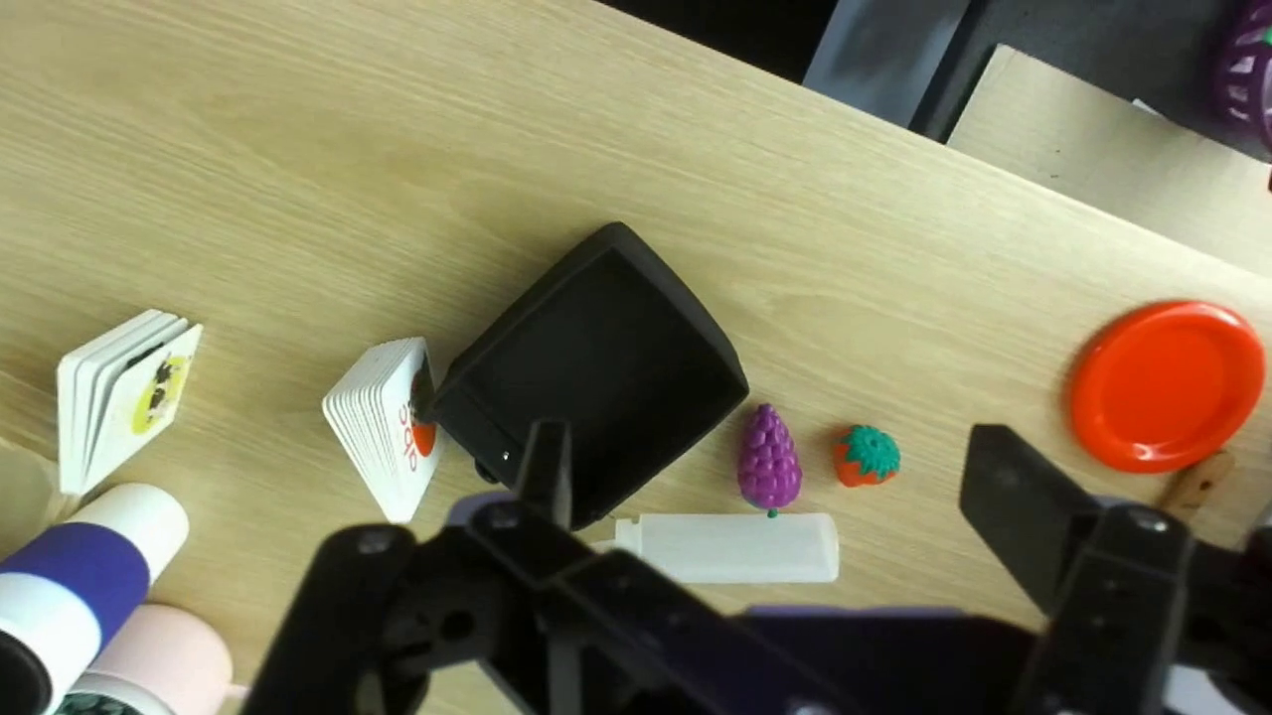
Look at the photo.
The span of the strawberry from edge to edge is 4.6 centimeters.
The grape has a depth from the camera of 51.8 centimeters.
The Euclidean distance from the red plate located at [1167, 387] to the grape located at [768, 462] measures 30.3 centimeters.
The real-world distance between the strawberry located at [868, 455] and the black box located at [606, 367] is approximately 19.5 centimeters.
